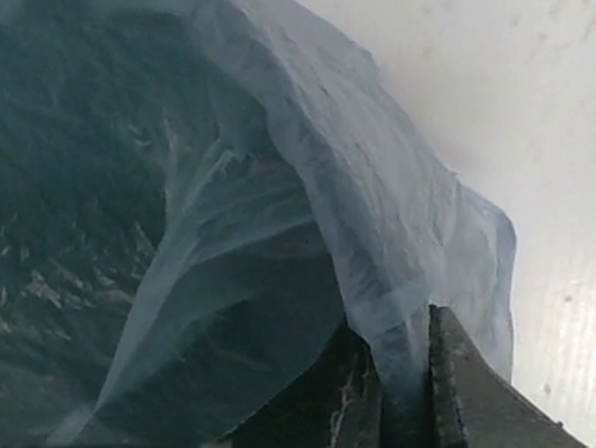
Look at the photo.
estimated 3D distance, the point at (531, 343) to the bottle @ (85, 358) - Not in this picture
